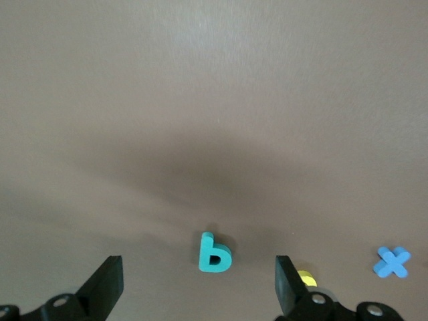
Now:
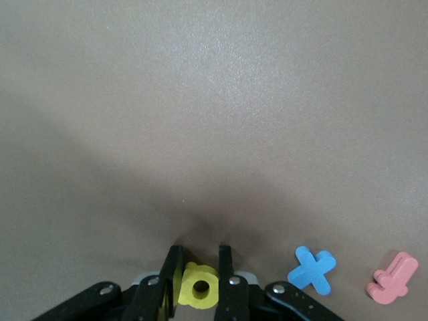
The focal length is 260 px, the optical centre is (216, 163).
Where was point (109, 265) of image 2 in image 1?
[242, 286]
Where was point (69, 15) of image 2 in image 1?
[184, 115]
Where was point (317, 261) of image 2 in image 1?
[396, 256]
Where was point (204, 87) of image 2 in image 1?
[299, 149]
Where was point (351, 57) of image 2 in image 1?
[412, 104]
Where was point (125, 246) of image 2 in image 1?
[252, 271]
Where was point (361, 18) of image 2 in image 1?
[419, 72]
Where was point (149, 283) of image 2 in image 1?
on the gripper
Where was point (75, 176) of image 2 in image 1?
[208, 231]
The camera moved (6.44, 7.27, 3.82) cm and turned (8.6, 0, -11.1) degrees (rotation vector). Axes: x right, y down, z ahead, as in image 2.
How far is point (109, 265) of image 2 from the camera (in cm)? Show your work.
Same point in image 1: (242, 286)
Lens distortion: small
With the camera's turn undone = (242, 286) rotated by (-8.6, 0, 11.1) degrees = (214, 341)
Disparity in x = 214 - 109 = 105 px
Pixels from centre = 214 - 216 = -2 px
Depth = (focal length * move right - pixels from centre * move ahead) / disparity = (260 * 6.44 - (-2) * 3.82) / 105 = (1674.4 - (-7.64)) / 105 = 1682.04 / 105 = 16.0 cm
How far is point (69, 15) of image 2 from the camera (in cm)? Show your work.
Same point in image 1: (184, 115)
Lens distortion: small
With the camera's turn undone = (184, 115) rotated by (-8.6, 0, 11.1) degrees = (191, 149)
Disparity in y = 149 - 15 = 134 px
Pixels from centre = 149 - 163 = -14 px
Depth = (focal length * move down - pixels from centre * move ahead) / disparity = (260 * 7.27 - (-14) * 3.82) / 134 = (1890.2 - (-53.48)) / 134 = 1943.68 / 134 = 14.5 cm
